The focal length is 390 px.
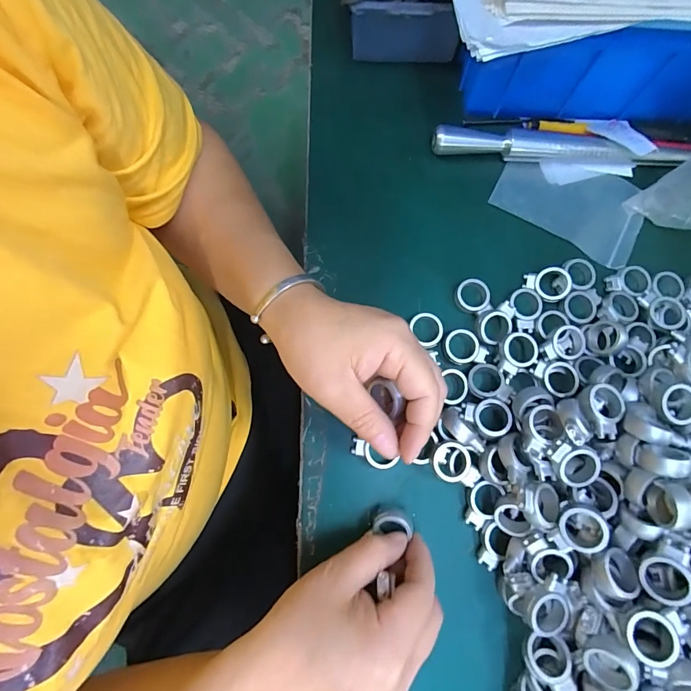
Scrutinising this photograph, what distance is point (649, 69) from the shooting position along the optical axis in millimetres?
257

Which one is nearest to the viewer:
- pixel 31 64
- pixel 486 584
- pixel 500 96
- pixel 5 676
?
pixel 31 64

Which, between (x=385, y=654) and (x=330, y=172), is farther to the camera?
(x=330, y=172)

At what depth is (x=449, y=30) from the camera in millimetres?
295

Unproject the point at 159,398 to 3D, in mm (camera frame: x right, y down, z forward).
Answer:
(-94, 26, 206)

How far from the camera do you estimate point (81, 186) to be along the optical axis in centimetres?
16.1

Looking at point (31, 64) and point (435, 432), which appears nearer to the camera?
point (31, 64)

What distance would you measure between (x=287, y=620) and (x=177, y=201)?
24.9 centimetres

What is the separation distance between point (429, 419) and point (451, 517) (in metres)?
0.108

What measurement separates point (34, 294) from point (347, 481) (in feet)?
0.677

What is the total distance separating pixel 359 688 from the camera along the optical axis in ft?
0.620

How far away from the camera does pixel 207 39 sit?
1.370 metres

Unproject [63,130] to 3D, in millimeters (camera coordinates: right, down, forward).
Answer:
(-105, -81, 150)

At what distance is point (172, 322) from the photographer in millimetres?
211

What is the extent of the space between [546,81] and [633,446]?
269 mm

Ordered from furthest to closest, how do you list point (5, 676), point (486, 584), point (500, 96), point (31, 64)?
point (500, 96) → point (486, 584) → point (5, 676) → point (31, 64)

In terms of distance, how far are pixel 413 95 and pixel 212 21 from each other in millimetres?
1469

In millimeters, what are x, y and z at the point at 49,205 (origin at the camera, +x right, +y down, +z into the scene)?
(-109, -52, 150)

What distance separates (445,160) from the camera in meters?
0.316

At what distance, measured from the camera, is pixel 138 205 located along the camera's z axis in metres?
0.228

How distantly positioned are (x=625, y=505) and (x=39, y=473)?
1.020ft

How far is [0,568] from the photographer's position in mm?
171

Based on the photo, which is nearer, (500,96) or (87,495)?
(87,495)
